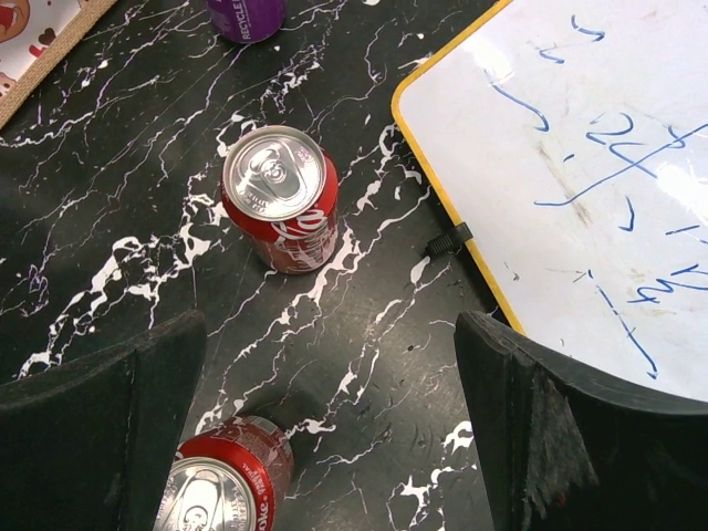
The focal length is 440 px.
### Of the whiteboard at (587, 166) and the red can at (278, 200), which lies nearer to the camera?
The red can.

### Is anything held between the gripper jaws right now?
No, the jaws are open with nothing gripped between them.

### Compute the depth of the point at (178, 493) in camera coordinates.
7.5 in.

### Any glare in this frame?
Yes, bright reflections on the whiteboard.

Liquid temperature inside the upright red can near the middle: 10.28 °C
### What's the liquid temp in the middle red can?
10.28 °C

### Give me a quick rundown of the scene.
Two red Coke cans sit on a black surface with white marble-like veining, and part of a purple can shows at the top edge. A yellow-edged whiteboard with blue marker scribbles is on the right, and the corner of something with a tan border and a printed pattern is at the top left. Two dark gripper jaws come in from the bottom.

